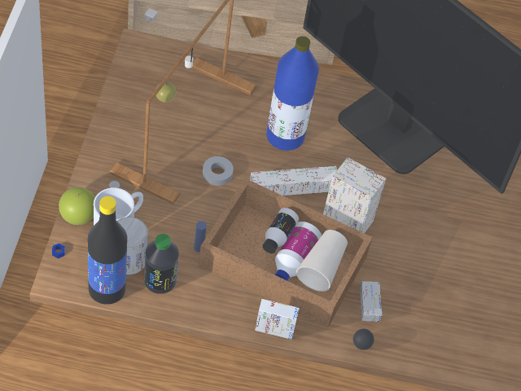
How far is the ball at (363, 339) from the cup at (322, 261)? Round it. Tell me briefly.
Straight-line distance, the ball at (363, 339) to the cup at (322, 261): 0.2 metres.
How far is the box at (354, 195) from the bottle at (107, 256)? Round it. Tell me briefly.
Straight-line distance, the box at (354, 195) to the bottle at (107, 256): 0.5 metres.
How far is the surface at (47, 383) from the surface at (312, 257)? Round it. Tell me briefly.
Straight-line distance, the surface at (47, 383) to the surface at (312, 257): 0.9 metres.
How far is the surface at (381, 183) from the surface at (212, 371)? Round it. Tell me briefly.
Straight-line distance, the surface at (381, 183) to the surface at (212, 371): 0.8 metres.
